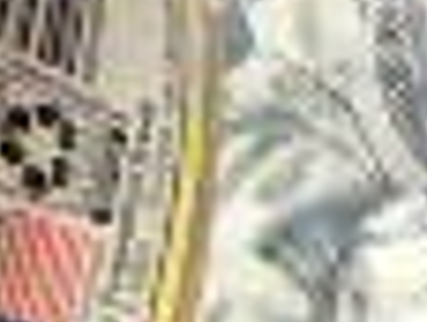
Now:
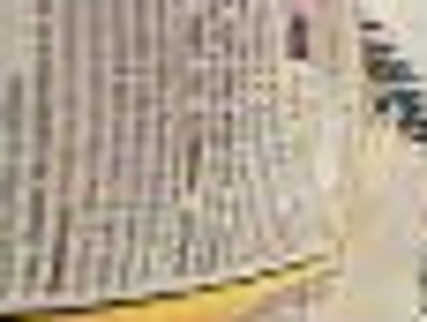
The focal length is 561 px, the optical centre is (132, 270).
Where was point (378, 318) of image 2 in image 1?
[277, 26]
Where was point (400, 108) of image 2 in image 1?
out of view
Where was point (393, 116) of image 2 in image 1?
out of view
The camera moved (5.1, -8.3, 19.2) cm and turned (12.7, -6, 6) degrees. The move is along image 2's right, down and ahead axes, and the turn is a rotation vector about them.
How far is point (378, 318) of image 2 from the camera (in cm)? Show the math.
In image 1: (277, 26)
Lens distortion: too large to triangulate
Depth by eye ≈ 9.9 cm
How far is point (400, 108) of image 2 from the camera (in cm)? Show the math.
In image 1: out of view, so can't triangulate
Depth by eye ≈ 9.9 cm
